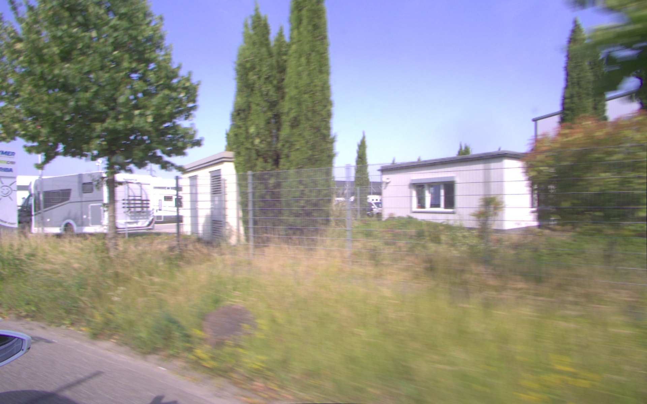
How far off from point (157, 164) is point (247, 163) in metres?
2.59

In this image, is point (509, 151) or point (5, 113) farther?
point (509, 151)

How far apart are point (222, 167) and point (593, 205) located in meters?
8.88

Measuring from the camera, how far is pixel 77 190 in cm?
1158

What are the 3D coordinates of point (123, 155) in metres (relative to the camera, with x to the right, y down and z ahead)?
(-3.48, -0.88, 5.75)

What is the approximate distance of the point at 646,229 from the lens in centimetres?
454

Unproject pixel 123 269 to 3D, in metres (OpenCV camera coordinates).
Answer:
(-3.40, 1.00, 5.60)

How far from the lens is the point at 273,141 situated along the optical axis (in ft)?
28.0

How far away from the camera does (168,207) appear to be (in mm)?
28005

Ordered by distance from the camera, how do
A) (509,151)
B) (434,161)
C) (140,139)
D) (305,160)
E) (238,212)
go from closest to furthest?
(140,139) → (305,160) → (238,212) → (509,151) → (434,161)

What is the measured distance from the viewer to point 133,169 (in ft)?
18.2

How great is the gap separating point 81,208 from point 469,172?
1600 cm

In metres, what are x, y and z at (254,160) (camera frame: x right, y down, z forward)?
(-1.75, -1.15, 8.30)

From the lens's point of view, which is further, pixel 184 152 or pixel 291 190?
pixel 291 190

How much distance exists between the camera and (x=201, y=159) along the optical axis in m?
11.2

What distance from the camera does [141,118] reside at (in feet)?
17.4

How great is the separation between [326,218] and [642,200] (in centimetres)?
569

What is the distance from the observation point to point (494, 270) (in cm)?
567

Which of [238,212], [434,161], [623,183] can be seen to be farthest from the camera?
[434,161]

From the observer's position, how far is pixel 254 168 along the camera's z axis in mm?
8352

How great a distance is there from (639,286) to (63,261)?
8441mm

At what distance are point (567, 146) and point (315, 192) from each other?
489cm

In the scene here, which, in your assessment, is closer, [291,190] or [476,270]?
[476,270]
